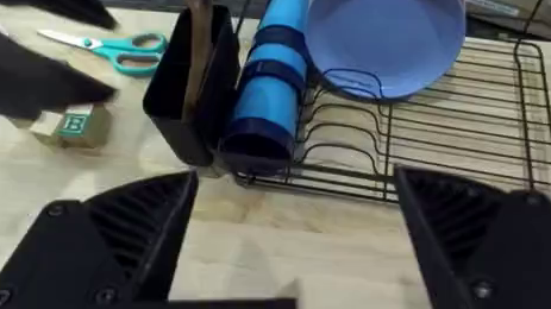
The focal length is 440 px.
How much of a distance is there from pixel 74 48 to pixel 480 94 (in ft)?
1.843

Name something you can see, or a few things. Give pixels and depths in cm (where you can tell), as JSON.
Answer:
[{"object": "blue cup", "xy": [265, 70], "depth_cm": 47.4}, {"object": "wire rack", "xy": [463, 132]}]

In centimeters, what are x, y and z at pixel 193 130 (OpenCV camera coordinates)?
(-7.7, -2.3, 41.1)

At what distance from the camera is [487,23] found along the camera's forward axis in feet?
5.636

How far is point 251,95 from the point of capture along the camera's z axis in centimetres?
46.0

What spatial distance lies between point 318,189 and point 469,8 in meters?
1.536

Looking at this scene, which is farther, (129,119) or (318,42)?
(129,119)

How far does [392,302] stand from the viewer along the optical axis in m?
0.437

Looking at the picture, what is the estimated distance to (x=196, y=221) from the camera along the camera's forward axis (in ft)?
1.599

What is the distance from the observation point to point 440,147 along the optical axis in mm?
519

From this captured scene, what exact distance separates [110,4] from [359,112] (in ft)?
5.718

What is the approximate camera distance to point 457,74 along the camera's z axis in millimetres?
573

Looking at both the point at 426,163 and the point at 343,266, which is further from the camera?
the point at 426,163

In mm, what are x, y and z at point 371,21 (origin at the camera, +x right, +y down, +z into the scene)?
(110, -152, 488)

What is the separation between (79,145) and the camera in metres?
0.538

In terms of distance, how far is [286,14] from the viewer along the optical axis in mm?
515

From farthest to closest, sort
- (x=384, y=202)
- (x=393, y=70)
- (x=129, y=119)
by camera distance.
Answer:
(x=129, y=119) > (x=393, y=70) > (x=384, y=202)

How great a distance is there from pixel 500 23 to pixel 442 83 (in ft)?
4.563
